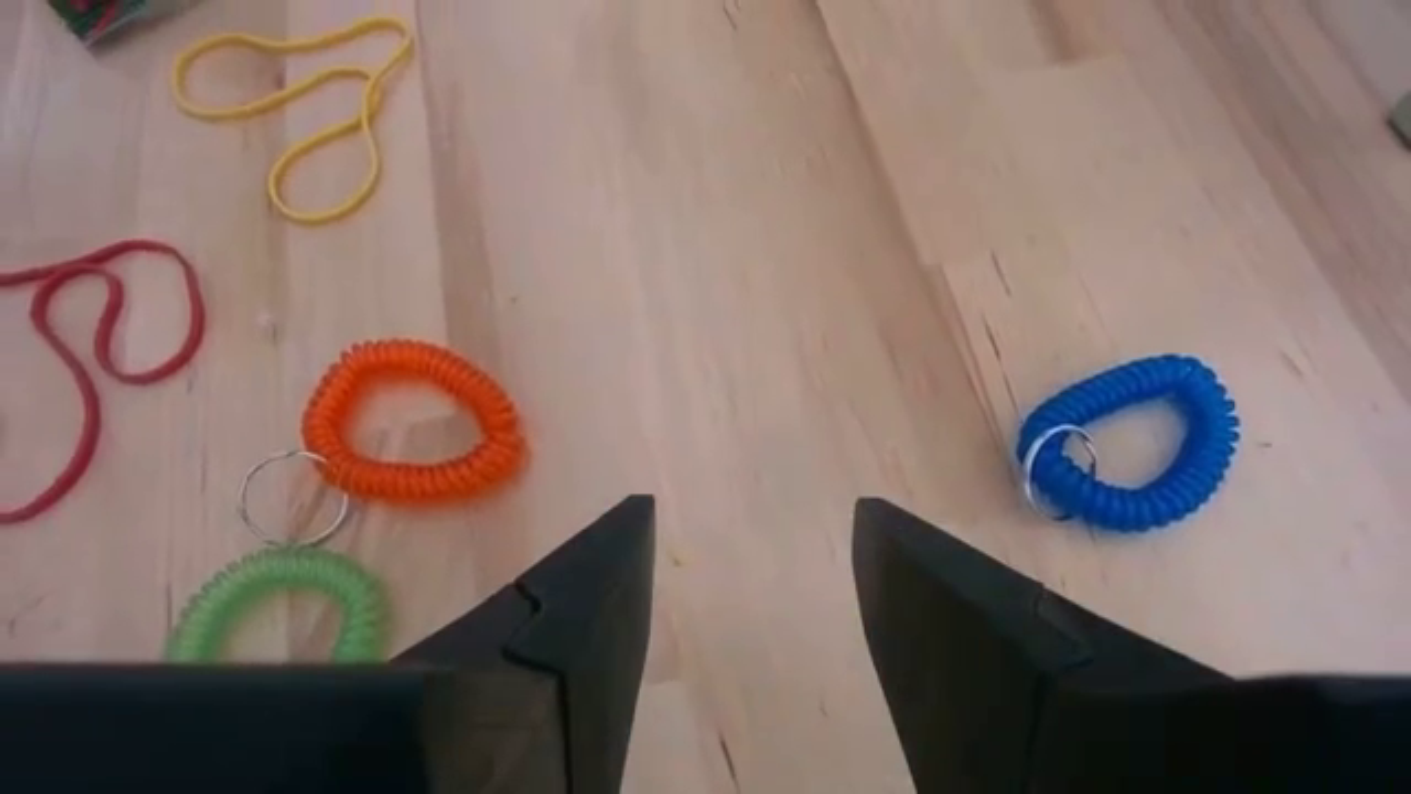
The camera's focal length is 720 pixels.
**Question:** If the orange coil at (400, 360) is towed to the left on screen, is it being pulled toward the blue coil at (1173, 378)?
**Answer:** no

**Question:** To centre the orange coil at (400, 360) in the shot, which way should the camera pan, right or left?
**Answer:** left

